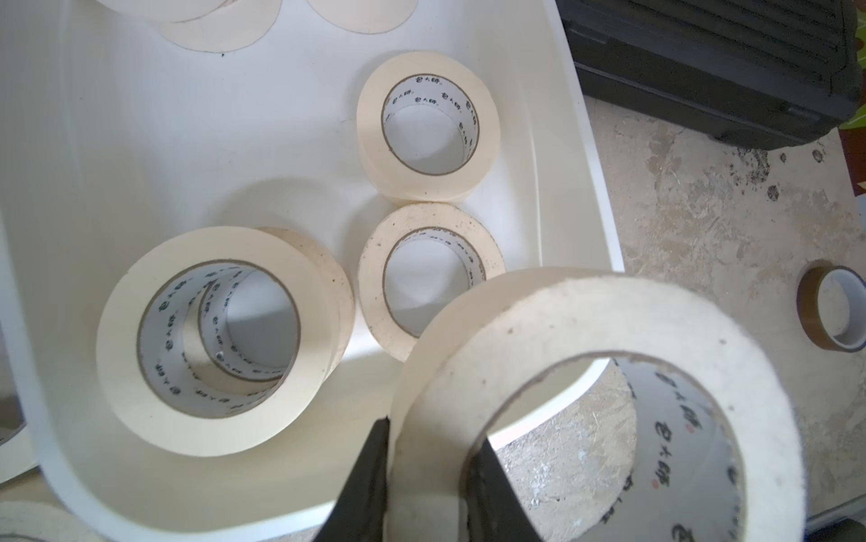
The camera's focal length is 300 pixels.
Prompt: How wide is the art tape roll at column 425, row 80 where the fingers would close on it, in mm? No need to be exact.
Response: about 116 mm

